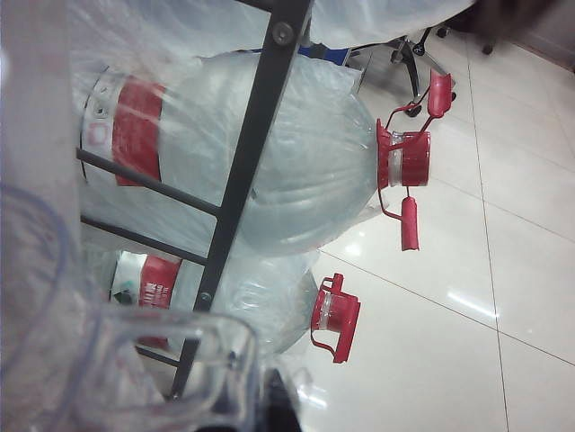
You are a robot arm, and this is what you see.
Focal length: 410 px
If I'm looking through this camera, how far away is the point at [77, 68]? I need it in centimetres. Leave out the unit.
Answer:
48.4
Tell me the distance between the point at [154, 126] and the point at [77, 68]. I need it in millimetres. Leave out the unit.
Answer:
138
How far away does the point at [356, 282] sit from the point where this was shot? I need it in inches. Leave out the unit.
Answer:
43.4
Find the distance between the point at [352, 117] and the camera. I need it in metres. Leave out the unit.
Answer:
0.436
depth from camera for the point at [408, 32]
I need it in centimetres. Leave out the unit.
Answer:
34.3
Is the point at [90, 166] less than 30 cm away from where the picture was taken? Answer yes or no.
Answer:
no
